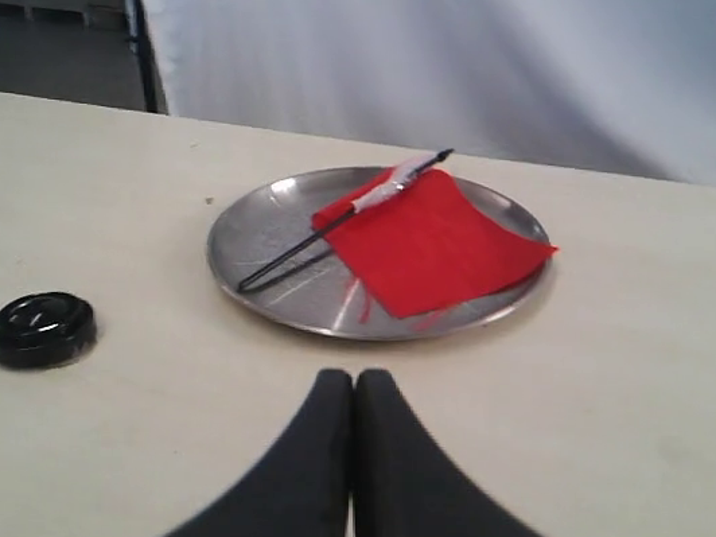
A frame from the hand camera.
Nearer to camera: the point at (217, 312), or the point at (241, 181)? the point at (217, 312)
please estimate depth for the point at (302, 62)
Report lengths in cm. Round it. 115 centimeters
What's the distance from my viewpoint to the point at (460, 460)? Report lengths in cm. Round it. 35 centimeters
I want to know how far the point at (432, 82) is from the camera. Report lengths in cm. Round it. 111 centimeters
how far away is the point at (307, 479) from the camera in this shot
Report lengths in cm. Round it. 8 centimeters
Tell me the distance from the camera to the point at (273, 195). Report lengths in cm. Round it. 58 centimeters
In three-dimensional space, how far apart are the point at (460, 460) and the point at (273, 195)? Report lengths in cm. Round it. 31 centimeters
The point at (307, 479) is how far from the point at (432, 82)? Report lengths in cm. Round it. 110 centimeters
